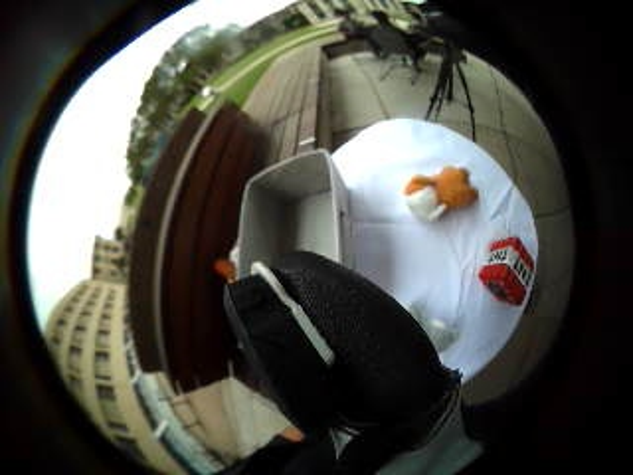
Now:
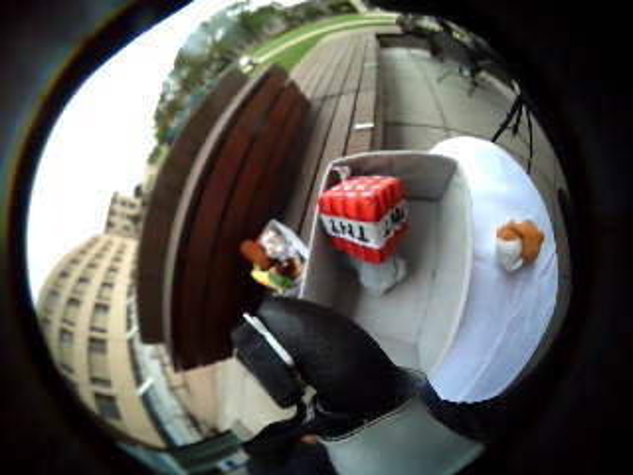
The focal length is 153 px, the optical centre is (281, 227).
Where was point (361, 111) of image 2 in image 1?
[304, 129]
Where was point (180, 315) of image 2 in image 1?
[171, 337]
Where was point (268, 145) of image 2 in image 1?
[228, 174]
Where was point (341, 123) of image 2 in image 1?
[288, 144]
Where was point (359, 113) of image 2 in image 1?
[302, 131]
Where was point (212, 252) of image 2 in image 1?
[191, 274]
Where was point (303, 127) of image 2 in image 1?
[258, 153]
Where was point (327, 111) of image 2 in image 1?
[276, 135]
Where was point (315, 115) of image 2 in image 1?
[267, 141]
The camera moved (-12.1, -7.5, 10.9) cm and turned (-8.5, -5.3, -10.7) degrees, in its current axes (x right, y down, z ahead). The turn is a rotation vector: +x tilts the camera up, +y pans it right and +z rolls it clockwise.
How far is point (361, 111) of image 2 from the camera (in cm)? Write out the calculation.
In image 1: (304, 129)
Lens distortion: too large to triangulate
Depth by eye ~ 82.0 cm
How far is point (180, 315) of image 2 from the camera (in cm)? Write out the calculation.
In image 1: (171, 337)
Lens distortion: too large to triangulate
Depth by eye ~ 68.0 cm
